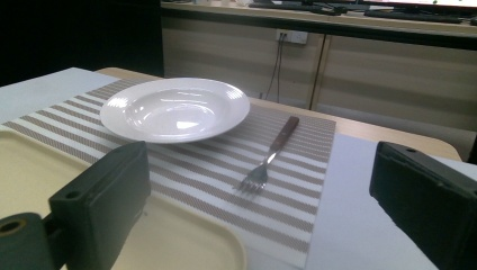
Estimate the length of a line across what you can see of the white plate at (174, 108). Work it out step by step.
True size ≈ 20.4 cm
Edge pixels: (100, 110), (249, 110)
Size in the image = 249 - 100 = 149 px
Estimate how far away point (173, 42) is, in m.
1.658
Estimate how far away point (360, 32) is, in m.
0.916
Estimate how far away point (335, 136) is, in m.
0.362
